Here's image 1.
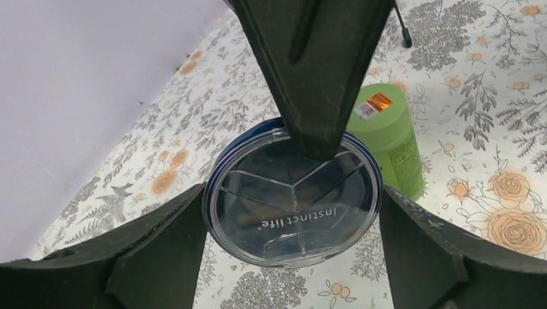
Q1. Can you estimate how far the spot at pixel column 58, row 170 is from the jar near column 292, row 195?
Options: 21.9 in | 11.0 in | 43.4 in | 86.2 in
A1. 21.9 in

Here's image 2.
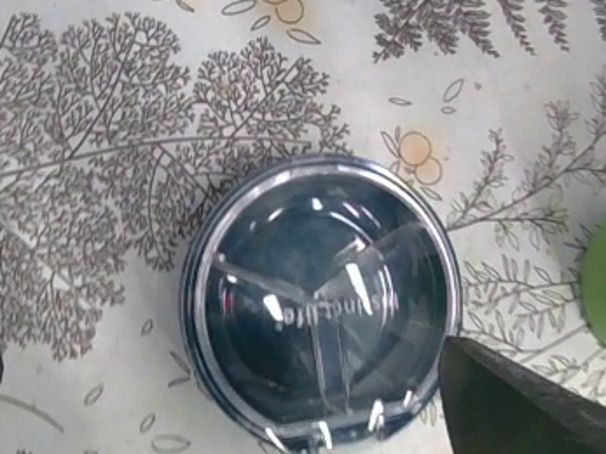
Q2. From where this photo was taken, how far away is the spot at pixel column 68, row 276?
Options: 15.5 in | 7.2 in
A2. 7.2 in

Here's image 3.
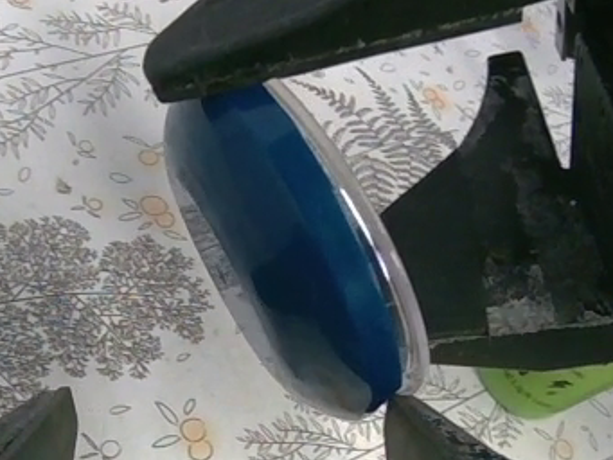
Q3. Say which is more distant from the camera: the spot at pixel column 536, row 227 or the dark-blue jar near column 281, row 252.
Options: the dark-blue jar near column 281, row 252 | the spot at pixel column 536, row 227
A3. the spot at pixel column 536, row 227

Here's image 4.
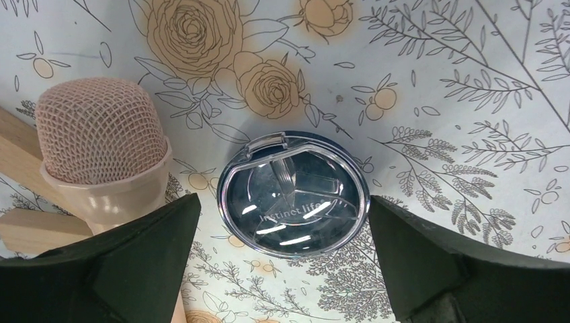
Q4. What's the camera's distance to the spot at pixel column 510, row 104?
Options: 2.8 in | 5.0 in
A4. 5.0 in

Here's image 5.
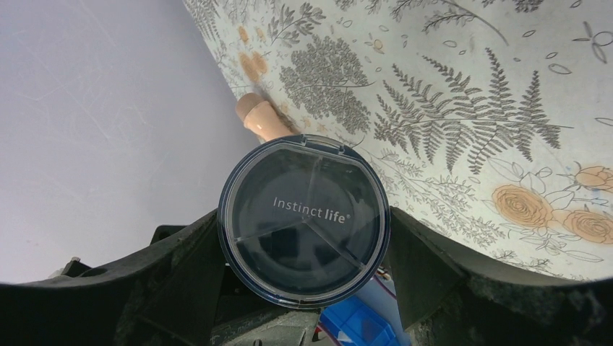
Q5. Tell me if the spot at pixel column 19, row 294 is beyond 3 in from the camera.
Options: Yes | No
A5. No

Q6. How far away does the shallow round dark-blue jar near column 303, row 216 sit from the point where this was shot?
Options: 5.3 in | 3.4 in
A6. 5.3 in

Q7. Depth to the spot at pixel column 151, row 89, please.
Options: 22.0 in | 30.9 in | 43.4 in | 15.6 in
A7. 22.0 in

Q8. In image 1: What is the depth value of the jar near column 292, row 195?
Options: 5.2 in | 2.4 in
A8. 5.2 in

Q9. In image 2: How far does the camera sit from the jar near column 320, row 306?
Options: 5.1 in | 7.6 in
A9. 7.6 in

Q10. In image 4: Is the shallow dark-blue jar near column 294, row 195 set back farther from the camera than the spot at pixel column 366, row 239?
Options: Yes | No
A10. No

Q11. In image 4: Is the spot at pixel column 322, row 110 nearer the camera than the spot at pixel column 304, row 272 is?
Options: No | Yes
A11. Yes

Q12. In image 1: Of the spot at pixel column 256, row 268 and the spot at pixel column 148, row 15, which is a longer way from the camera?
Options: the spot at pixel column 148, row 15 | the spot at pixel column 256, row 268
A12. the spot at pixel column 148, row 15

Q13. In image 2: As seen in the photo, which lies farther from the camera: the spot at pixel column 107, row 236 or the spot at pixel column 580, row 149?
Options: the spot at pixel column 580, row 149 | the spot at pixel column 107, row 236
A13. the spot at pixel column 580, row 149

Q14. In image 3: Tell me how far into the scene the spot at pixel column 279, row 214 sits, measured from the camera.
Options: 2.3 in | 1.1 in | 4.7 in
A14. 4.7 in

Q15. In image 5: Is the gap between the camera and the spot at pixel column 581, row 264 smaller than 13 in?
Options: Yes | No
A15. Yes

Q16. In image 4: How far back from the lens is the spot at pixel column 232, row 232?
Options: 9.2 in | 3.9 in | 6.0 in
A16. 6.0 in

